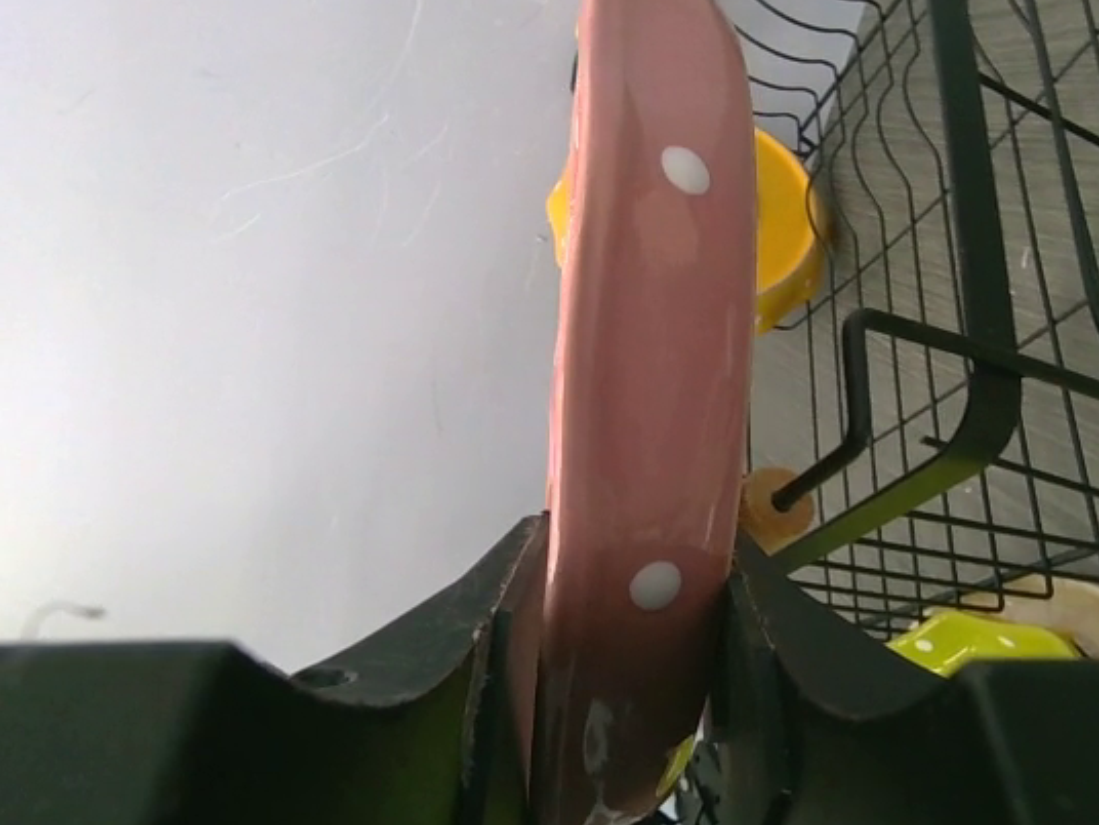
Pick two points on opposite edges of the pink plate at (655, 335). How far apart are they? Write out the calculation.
True size ≈ 2.7 cm
Opposite edges: (552, 404), (744, 417)
Size in pixels = √((744 − 552)² + (417 − 404)²) = 192 px
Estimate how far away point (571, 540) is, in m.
0.104
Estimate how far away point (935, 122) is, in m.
0.472
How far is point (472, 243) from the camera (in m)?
0.619
